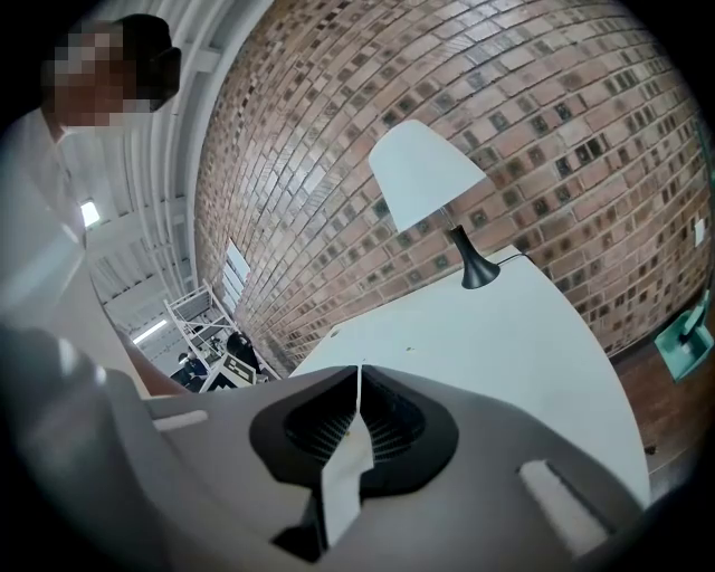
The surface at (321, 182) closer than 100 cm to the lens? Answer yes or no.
Yes
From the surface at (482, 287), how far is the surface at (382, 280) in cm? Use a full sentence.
The actual distance between the surface at (482, 287) and the surface at (382, 280) is close to 34.6 cm.
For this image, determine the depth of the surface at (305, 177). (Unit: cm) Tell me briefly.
The surface at (305, 177) sits 55.9 cm from the camera.
